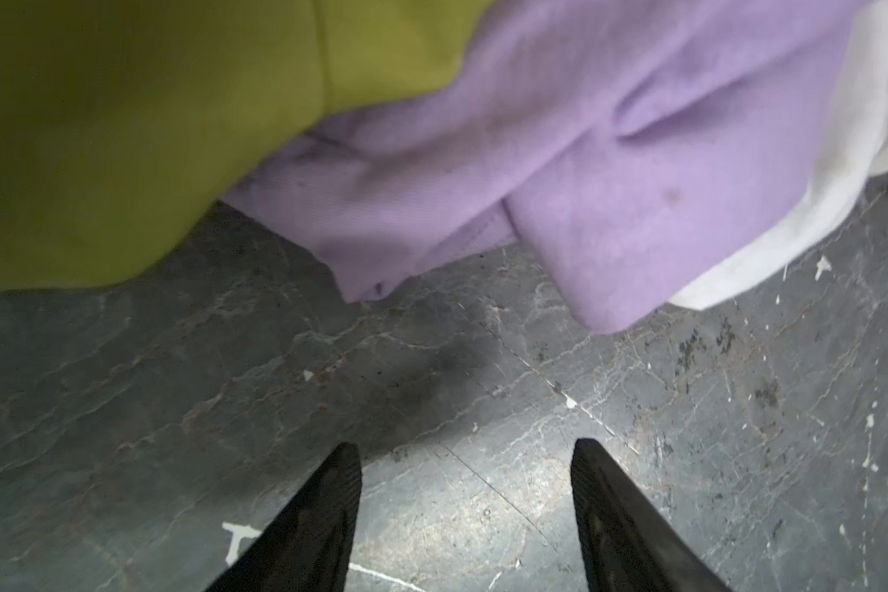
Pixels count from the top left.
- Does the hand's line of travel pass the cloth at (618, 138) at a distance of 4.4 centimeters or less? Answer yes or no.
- no
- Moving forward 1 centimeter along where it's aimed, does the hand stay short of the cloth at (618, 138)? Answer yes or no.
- yes
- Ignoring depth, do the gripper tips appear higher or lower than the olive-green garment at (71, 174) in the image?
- lower
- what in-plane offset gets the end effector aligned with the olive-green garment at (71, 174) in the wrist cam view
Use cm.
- left: 5.8 centimeters / up: 7.4 centimeters
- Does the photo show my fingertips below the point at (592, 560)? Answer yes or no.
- no
